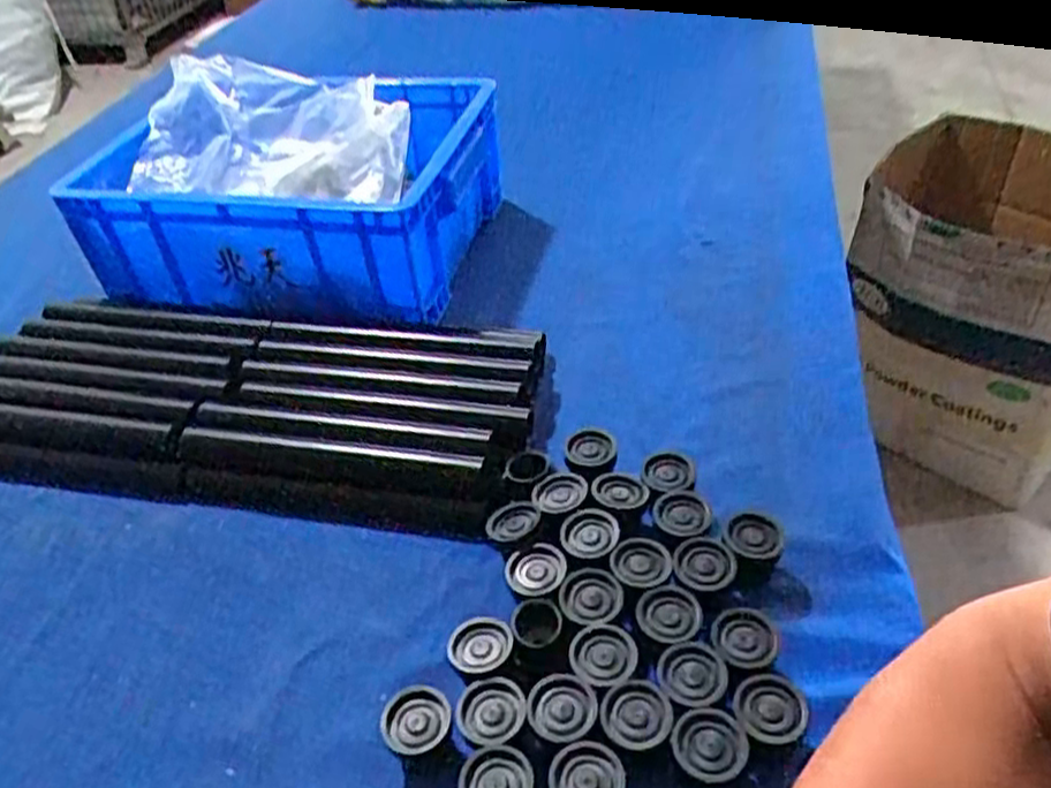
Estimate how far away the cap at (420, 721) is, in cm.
43.1
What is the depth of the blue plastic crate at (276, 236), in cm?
74.4
